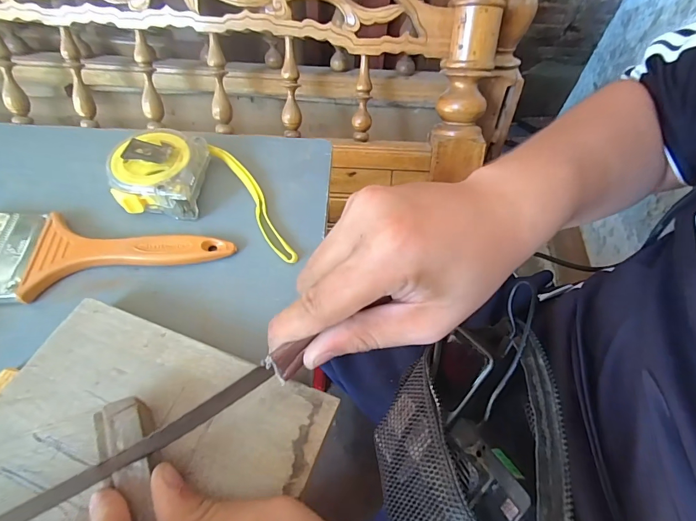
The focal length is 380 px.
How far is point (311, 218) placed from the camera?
28.9 centimetres

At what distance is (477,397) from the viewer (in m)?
0.300

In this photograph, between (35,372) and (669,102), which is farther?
(669,102)

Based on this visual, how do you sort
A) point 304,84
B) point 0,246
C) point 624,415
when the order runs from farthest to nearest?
1. point 304,84
2. point 0,246
3. point 624,415

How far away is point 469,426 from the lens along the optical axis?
287mm

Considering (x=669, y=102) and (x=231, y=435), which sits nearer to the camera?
(x=231, y=435)

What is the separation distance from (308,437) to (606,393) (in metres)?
0.191

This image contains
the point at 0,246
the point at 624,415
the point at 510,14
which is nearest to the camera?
the point at 624,415

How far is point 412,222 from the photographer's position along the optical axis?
0.523 ft

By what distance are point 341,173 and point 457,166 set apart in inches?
7.04

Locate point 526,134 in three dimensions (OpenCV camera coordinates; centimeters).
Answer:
(62.1, -43.9, 132.6)

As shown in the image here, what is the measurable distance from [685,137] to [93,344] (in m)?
0.397

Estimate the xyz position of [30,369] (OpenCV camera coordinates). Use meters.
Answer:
(-0.167, 0.057, 0.200)

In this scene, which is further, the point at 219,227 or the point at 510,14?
the point at 510,14

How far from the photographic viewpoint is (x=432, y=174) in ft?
1.951

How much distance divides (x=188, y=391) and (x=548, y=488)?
0.703 feet

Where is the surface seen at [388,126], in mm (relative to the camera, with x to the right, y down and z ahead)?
(78, -258, 735)

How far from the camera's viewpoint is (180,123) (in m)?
0.741

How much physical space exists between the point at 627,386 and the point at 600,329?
64 millimetres

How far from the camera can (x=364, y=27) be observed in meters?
0.529

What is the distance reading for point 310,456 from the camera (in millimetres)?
184

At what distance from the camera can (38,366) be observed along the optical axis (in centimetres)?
20.1

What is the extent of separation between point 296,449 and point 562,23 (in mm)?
1327
